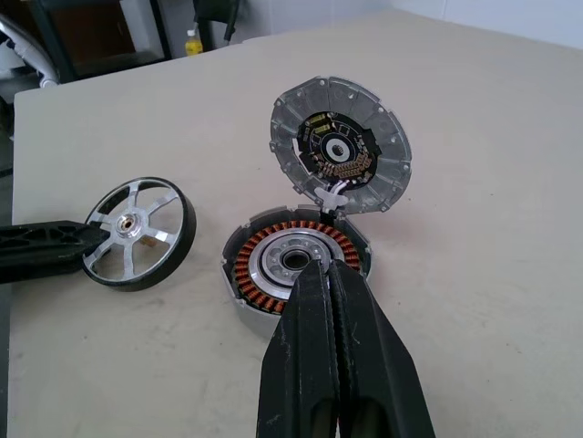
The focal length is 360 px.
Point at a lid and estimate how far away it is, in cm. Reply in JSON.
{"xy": [341, 146], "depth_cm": 21.7}
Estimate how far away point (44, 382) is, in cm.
19.8
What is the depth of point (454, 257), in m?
0.24
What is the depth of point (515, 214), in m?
0.27
